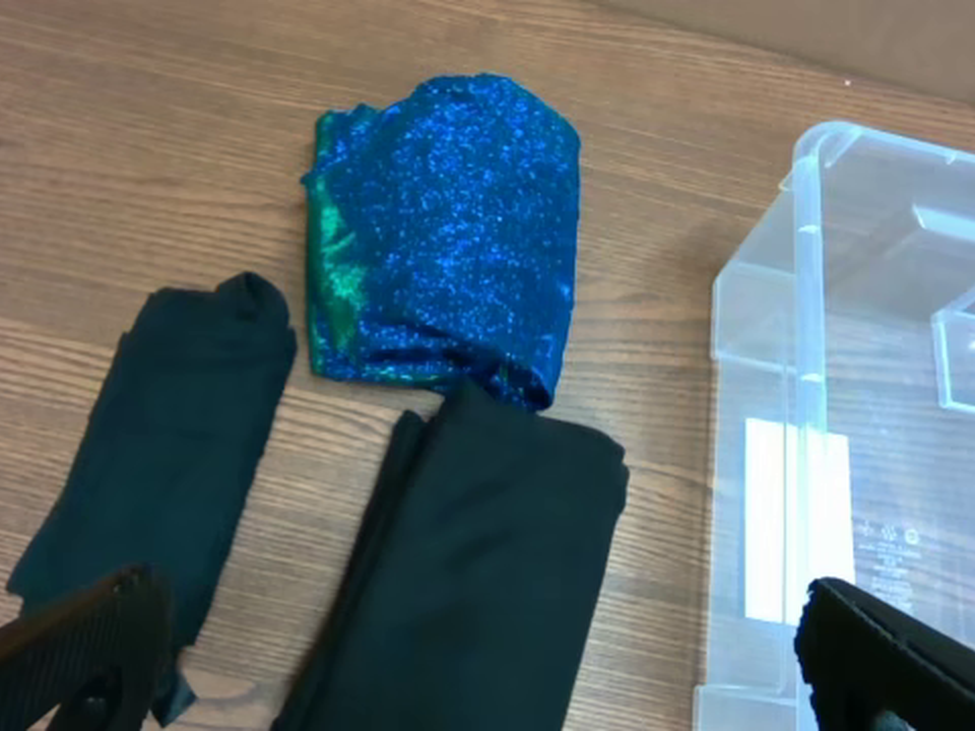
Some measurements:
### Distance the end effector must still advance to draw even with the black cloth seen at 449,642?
approximately 16 cm

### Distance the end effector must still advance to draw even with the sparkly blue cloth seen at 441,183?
approximately 32 cm

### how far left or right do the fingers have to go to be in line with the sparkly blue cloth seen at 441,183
2 cm to the left

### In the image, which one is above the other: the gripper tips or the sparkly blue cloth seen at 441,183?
the sparkly blue cloth seen at 441,183

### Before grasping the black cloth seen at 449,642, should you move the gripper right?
no

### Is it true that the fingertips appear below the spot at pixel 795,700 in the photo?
no

